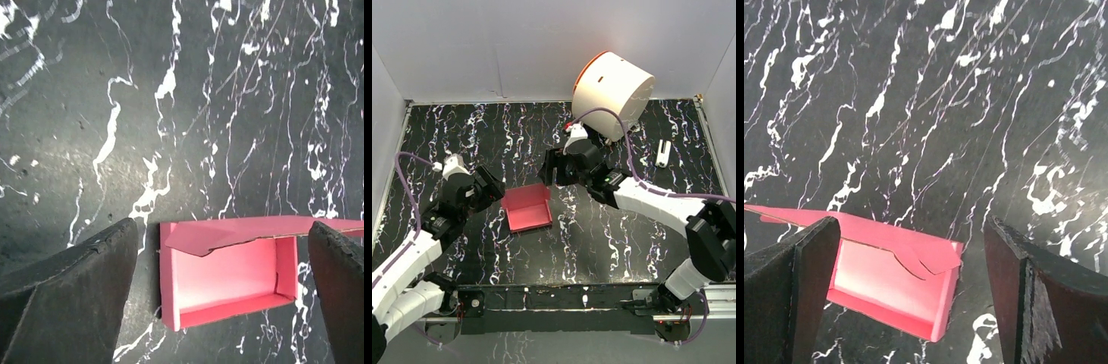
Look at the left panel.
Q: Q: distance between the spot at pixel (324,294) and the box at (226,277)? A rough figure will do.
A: 18cm
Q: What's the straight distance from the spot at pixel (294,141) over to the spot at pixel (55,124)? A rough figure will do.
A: 23cm
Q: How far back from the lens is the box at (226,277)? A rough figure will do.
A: 29cm
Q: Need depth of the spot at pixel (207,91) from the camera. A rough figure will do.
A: 30cm
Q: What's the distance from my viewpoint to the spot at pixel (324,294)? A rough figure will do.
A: 12cm
